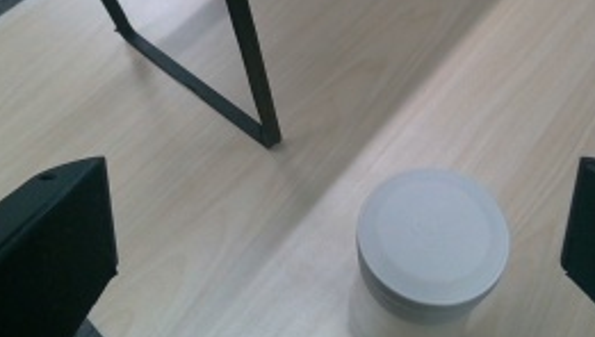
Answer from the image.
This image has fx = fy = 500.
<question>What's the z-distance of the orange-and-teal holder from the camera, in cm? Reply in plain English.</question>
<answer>I don't see the orange-and-teal holder anywhere in the frame.</answer>
<question>How far away does the can sit from the point where this was shot, in cm? Reply in plain English.</question>
<answer>The camera's distance to the can comes out to 26.6 cm.</answer>
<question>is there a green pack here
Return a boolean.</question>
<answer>False</answer>
